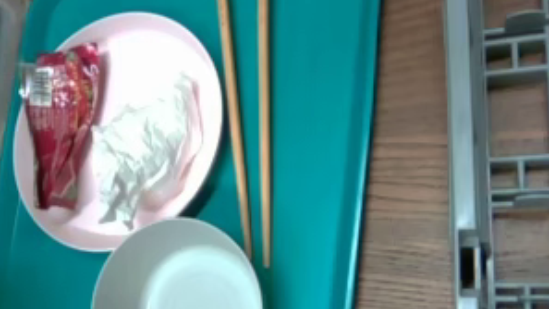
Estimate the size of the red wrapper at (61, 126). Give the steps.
Actual span: about 12.5 cm
Opposite edges: (61, 52), (61, 206)
Apparent span = 206 - 52 = 154 px
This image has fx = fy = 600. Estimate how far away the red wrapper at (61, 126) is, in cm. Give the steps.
Distance from the camera = focal length * actual span / apparent span = 600 * 12.5 / 154 = 48.7 cm
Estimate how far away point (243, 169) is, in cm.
41.4
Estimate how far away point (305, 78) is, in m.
0.414
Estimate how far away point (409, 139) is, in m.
0.380
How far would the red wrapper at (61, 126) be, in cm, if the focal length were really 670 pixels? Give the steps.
Distance from the camera = focal length * actual span / apparent span = 670 * 12.5 / 154 = 54.4 cm
